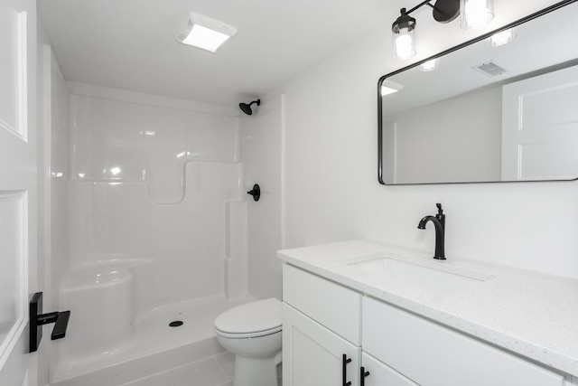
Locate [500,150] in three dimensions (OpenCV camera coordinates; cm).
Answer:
(80, -16, 106)

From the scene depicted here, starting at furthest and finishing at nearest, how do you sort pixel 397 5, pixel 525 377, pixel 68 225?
pixel 68 225, pixel 397 5, pixel 525 377

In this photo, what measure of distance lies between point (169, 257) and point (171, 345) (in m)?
0.84

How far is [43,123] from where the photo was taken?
59.1 inches

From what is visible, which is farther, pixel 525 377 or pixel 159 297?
pixel 159 297

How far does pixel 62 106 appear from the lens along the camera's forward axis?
1977 millimetres

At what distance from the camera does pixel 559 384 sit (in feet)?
1.70

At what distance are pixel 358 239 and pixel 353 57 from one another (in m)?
1.07

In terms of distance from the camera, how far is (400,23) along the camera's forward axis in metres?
1.19

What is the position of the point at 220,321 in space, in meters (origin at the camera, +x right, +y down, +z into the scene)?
(-0.41, 0.78, 1.69)

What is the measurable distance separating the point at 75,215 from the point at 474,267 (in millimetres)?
2746

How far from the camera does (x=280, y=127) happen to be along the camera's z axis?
90.5 inches

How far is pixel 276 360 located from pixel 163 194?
5.85 feet

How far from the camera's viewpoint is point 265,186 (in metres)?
2.56

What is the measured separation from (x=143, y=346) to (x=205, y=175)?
5.07 feet

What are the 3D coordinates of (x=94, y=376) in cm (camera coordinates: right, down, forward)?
(-126, 119, 180)

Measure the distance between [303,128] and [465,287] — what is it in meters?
1.44

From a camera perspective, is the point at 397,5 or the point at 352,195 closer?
the point at 397,5

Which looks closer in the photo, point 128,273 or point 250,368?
point 250,368

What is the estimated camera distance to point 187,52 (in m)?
1.80

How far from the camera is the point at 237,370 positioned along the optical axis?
1.69 metres

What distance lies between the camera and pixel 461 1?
1.04 metres

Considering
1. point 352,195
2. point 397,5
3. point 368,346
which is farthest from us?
point 352,195
